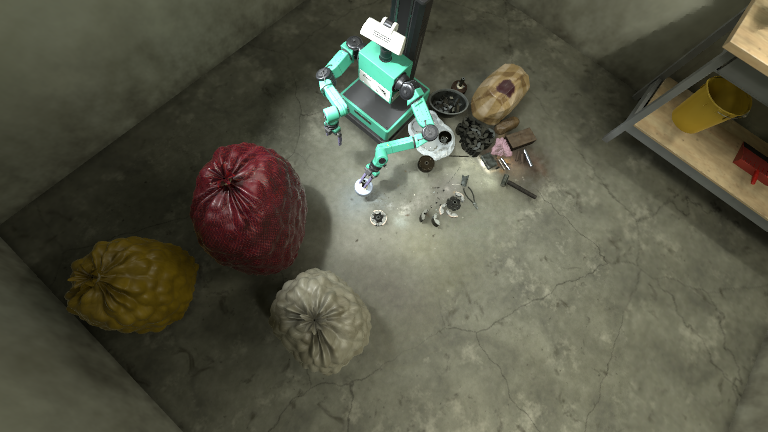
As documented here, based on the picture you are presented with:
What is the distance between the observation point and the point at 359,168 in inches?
83.09

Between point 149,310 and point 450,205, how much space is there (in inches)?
66.55

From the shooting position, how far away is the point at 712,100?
1879 millimetres

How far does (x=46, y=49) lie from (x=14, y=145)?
21.21 inches

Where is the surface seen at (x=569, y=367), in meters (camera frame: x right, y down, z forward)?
(1.080, 0.882, 1.863)

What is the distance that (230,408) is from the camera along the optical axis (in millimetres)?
1656

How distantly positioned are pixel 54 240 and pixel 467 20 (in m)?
3.15

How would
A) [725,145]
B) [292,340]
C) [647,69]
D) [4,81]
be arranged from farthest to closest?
[647,69]
[725,145]
[4,81]
[292,340]

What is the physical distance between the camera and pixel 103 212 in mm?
1885

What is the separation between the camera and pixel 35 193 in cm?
185.4

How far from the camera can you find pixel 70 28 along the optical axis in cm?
148.4

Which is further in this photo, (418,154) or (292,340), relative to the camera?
(418,154)

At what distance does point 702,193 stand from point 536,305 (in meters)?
1.56

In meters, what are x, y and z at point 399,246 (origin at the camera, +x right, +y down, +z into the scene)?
(0.096, 0.189, 1.982)

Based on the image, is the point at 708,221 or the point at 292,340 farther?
the point at 708,221

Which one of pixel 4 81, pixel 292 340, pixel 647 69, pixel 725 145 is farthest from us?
pixel 647 69

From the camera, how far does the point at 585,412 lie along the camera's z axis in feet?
5.91

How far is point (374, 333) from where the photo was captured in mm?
1823

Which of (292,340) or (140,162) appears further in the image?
(140,162)

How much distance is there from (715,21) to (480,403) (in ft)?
8.73

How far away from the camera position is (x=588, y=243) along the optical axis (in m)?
2.10

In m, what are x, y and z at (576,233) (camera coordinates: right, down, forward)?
(1.270, 0.115, 2.113)

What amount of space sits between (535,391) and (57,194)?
3.00 meters
